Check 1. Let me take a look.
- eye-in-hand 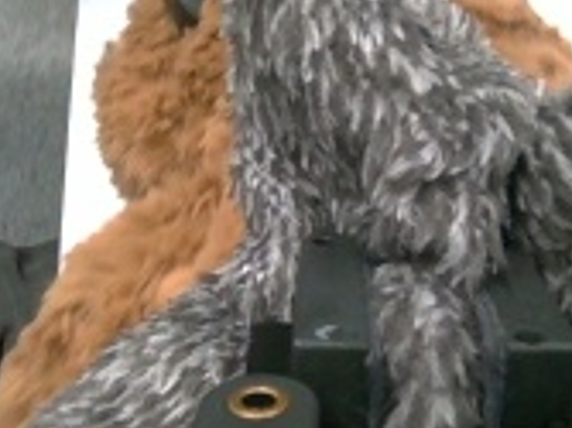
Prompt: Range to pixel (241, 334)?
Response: Estimated at 10.2 centimeters.

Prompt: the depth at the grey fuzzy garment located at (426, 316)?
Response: I'd say 8.4 centimeters.

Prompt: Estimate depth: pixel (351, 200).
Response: I'd say 9.9 centimeters.

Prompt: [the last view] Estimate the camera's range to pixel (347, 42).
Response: Estimated at 9.9 centimeters.

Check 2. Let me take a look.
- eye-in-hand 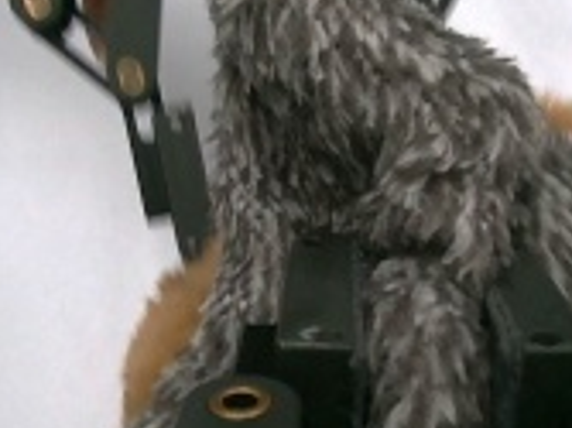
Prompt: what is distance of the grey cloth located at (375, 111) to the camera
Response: About 9.6 centimeters from the camera.

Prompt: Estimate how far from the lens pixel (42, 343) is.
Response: Pixel (42, 343) sits about 23.3 centimeters away.

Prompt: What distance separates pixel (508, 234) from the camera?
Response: Roughly 9.2 centimeters.

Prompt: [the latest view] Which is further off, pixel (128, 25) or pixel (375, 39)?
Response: I'd go with pixel (128, 25).

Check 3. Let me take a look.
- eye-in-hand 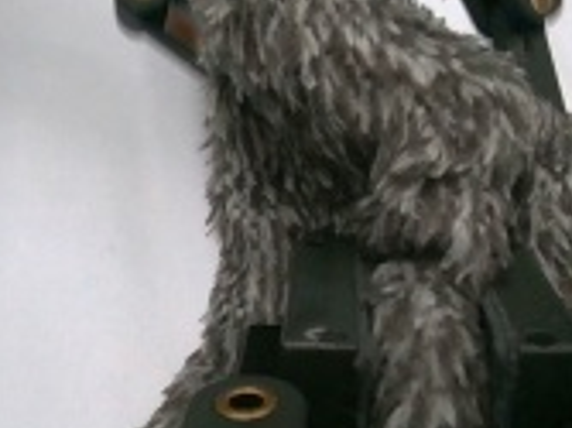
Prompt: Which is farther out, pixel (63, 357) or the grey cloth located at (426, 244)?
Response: Pixel (63, 357) is further away.

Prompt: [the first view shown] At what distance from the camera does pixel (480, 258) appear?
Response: Around 8.8 centimeters.

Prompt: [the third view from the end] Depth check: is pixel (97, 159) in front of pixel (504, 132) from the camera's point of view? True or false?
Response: false

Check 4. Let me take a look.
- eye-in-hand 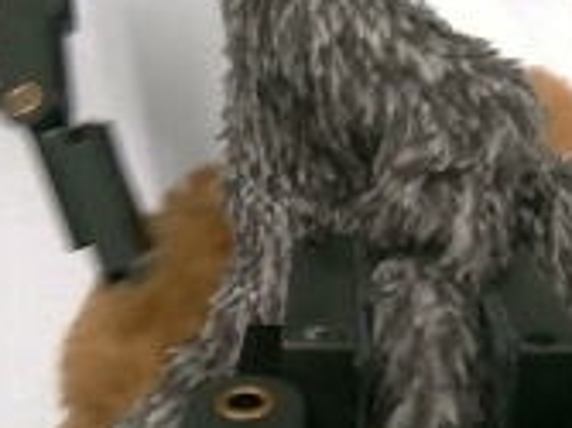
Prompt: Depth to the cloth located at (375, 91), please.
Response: Depth: 9.5 centimeters.

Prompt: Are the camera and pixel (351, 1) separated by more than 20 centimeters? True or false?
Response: false

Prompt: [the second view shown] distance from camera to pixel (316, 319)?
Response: The depth is 7.8 centimeters.

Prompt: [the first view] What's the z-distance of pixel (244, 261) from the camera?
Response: It's roughly 11.3 centimeters from the lens.

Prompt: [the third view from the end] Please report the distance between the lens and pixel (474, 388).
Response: Roughly 8.1 centimeters.

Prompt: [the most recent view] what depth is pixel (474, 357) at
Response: 8.0 centimeters.

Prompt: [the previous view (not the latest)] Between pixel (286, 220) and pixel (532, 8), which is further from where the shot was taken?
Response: That would be pixel (532, 8).

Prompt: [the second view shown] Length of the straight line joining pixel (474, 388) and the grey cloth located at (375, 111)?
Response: They're about 3.7 centimeters apart.

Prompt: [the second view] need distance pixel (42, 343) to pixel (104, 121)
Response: Close to 9.5 centimeters.

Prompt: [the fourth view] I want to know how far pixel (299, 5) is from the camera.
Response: That's 10.0 centimeters.

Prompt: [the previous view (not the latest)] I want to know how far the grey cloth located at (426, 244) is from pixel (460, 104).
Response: The distance is about 1.9 centimeters.

